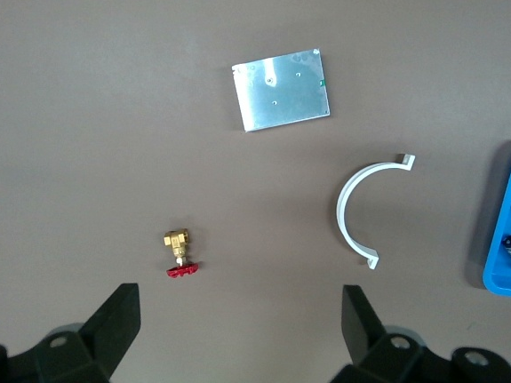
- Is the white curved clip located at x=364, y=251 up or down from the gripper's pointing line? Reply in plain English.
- To aim directly at the white curved clip located at x=364, y=251, the end effector must shift, in its own frame, down.
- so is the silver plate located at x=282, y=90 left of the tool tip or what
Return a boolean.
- False
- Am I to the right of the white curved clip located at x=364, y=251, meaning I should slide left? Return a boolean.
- False
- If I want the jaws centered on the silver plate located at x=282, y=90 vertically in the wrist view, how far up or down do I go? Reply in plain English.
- On the wrist cam picture, the silver plate located at x=282, y=90 is away from where the fingers aim, vertically, by 15.4 cm up.
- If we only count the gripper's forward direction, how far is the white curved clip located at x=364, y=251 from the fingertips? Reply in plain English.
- In the gripper's forward direction, the gap from the tips to the white curved clip located at x=364, y=251 measures 39.6 cm.
